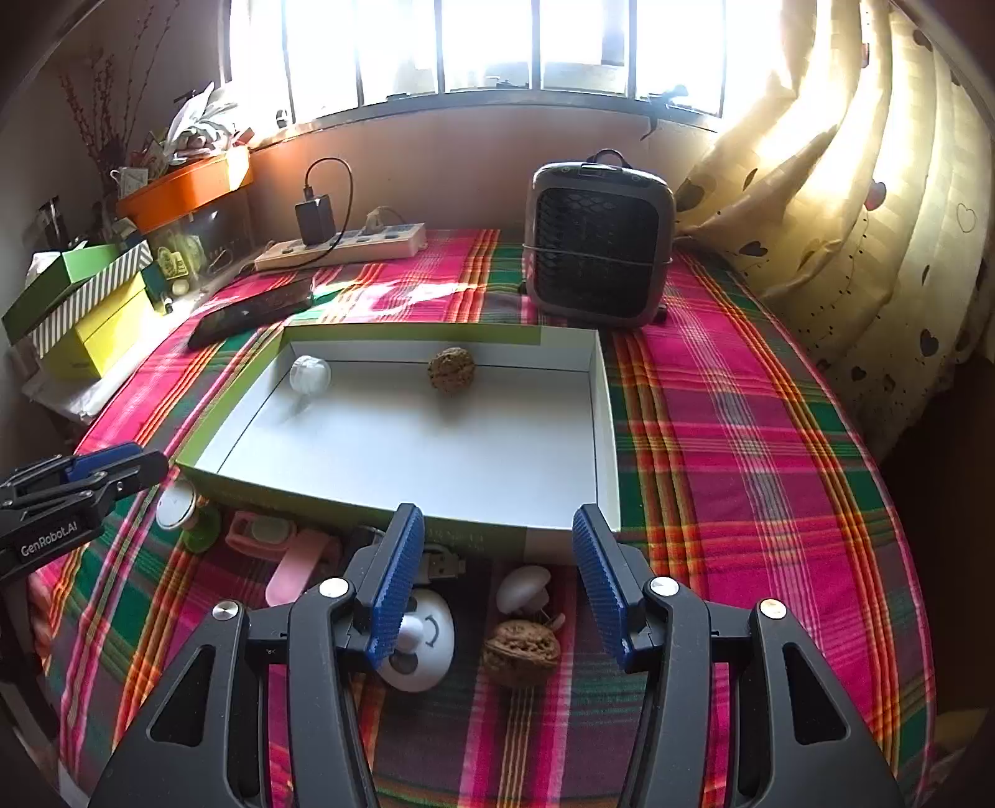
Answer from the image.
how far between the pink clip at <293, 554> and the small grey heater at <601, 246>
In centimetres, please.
roughly 27.9 centimetres

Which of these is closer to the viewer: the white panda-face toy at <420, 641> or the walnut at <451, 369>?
Pretty sure it's the white panda-face toy.

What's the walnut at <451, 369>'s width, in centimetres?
Something like 3.1 centimetres.

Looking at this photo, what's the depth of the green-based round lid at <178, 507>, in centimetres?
Roughly 15.2 centimetres.

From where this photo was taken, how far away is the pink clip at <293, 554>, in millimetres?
Roughly 149 millimetres from the viewpoint.

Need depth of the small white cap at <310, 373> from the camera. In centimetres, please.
Its depth is about 24.1 centimetres.

